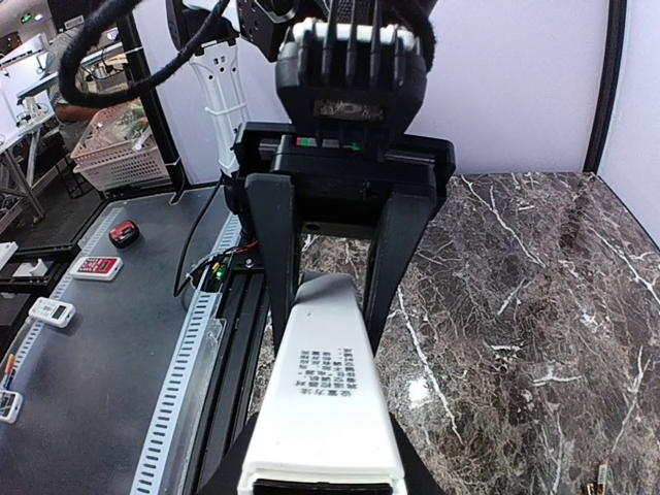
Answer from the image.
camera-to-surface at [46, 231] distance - 2.412 meters.
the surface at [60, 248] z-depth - 0.678 meters.
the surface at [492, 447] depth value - 0.305 meters.
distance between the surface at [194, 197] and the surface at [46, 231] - 2.632 meters.
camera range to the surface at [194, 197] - 0.774 meters.
